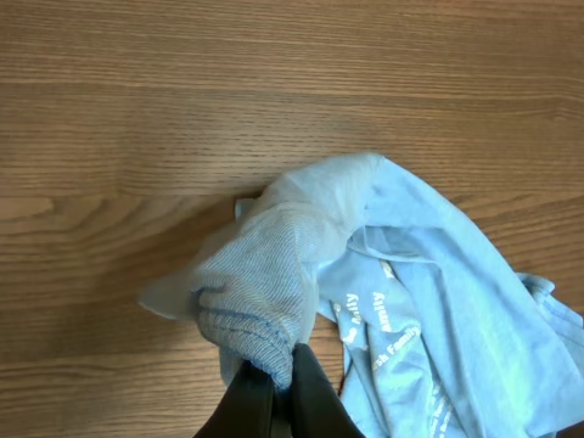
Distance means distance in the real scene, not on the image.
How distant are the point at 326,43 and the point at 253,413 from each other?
0.350 metres

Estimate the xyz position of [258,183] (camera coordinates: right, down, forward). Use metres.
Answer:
(-0.029, -0.030, 0.336)

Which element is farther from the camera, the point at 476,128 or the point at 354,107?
the point at 476,128

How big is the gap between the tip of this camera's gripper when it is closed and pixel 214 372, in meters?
0.256

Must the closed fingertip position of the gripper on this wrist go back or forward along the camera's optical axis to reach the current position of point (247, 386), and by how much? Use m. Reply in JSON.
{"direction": "back", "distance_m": 0.027}

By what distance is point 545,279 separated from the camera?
0.393 meters

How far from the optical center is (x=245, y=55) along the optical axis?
1.099 ft

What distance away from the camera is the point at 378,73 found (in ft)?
1.205

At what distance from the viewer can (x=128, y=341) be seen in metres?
0.308

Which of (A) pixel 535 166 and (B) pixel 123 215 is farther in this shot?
(A) pixel 535 166

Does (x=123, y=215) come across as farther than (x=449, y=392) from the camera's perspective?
No

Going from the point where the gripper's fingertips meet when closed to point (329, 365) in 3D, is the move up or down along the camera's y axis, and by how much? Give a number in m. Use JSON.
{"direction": "down", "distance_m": 0.096}

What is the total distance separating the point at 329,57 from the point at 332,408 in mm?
341

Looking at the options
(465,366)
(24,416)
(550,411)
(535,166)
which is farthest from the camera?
(535,166)

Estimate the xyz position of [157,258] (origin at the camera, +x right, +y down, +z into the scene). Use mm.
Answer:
(-108, 32, 314)

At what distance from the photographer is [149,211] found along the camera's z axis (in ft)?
1.028

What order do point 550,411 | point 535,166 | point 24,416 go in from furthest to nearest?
point 535,166
point 550,411
point 24,416

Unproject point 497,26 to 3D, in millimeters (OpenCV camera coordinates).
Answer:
(208, -195, 402)

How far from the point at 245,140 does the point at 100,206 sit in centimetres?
12.7

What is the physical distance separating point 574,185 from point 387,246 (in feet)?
0.796

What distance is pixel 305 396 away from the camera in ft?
0.215

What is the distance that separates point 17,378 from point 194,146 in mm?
221

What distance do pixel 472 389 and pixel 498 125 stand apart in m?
0.255

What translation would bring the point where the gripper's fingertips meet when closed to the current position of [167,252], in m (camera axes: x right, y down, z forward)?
(-0.098, -0.007, 0.221)

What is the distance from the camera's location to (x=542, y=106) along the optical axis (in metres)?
0.415

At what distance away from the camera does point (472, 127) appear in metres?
0.393

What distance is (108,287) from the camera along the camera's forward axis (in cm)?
30.5
